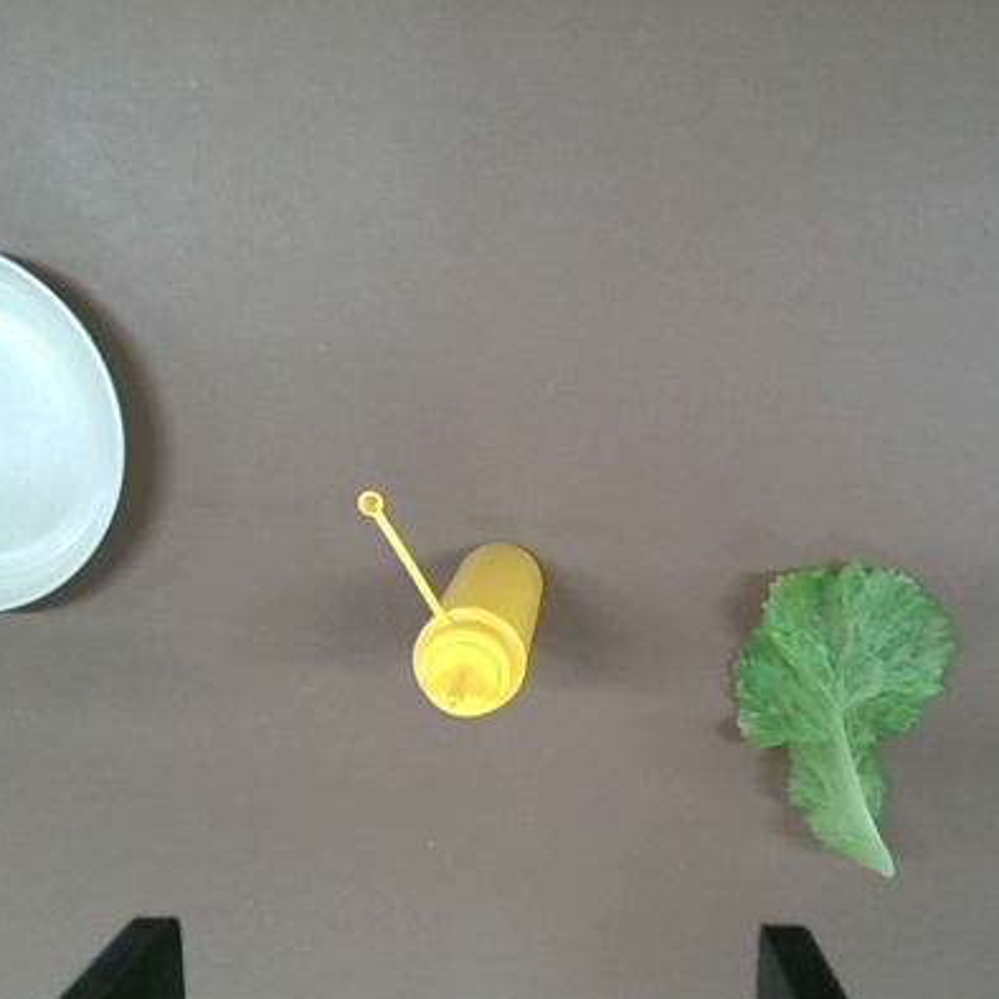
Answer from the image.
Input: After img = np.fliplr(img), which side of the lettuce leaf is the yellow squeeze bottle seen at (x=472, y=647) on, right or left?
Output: Right.
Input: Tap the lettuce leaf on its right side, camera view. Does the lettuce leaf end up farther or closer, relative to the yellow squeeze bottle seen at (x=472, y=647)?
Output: Closer.
